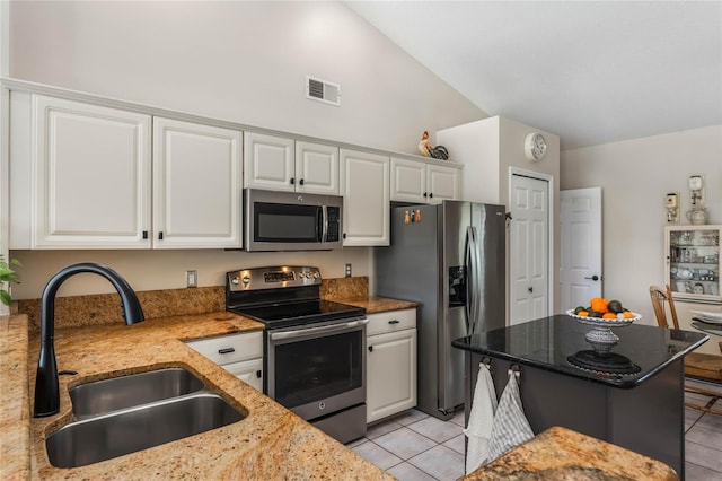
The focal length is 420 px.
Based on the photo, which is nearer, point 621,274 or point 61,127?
point 61,127

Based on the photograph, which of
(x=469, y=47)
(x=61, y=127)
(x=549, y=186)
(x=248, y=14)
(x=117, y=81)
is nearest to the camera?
(x=61, y=127)

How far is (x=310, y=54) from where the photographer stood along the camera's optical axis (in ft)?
11.4

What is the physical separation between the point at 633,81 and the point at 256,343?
389 cm

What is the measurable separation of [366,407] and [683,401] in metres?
1.84

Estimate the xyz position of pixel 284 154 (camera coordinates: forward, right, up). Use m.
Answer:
(2.90, -0.53, 0.60)

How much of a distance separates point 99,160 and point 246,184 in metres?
0.82

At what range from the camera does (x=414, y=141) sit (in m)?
4.16

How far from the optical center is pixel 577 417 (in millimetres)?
1721

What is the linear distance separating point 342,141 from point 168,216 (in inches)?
59.5

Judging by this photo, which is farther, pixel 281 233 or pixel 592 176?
pixel 592 176

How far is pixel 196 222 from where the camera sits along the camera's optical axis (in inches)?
99.7

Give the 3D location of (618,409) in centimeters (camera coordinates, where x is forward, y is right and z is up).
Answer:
(167, 103, -67)

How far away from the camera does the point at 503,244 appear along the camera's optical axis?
3637mm

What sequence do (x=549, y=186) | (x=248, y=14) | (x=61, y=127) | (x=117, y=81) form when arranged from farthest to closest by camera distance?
(x=549, y=186) → (x=248, y=14) → (x=117, y=81) → (x=61, y=127)

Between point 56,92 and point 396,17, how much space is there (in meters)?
2.71

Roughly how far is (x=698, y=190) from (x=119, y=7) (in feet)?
17.3

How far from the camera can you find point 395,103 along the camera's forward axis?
13.2ft

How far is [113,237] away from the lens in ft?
7.37

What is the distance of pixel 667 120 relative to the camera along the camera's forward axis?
4281 mm

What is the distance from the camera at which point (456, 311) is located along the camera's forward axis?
10.7 feet

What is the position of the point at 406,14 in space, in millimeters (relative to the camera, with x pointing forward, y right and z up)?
(3600, 391, 1936)

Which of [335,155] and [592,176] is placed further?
[592,176]
